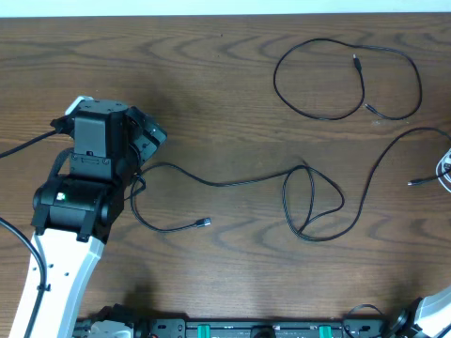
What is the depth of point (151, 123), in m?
0.63
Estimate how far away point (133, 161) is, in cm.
59.8
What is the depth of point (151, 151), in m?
0.63
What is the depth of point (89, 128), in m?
0.48
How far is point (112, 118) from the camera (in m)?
0.50
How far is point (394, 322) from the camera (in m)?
0.72
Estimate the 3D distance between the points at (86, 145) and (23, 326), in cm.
19.9
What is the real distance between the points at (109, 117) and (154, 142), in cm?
13.7
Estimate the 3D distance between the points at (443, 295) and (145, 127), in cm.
51.2
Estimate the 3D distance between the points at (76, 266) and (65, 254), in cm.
1.6
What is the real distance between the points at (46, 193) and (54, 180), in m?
0.02
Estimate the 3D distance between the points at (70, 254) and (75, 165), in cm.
11.4
